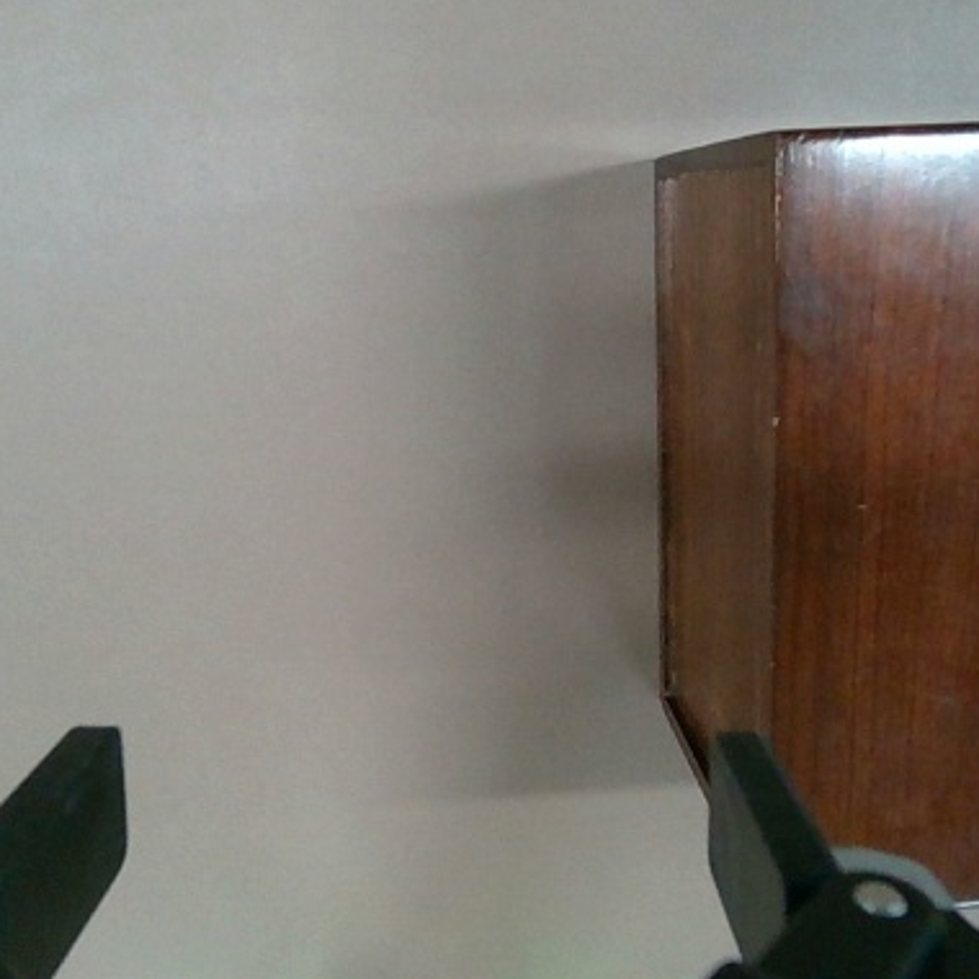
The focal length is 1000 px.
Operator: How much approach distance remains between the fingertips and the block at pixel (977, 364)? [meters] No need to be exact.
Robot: Close to 0.24 m.
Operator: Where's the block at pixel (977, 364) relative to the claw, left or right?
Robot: Right, that's it.
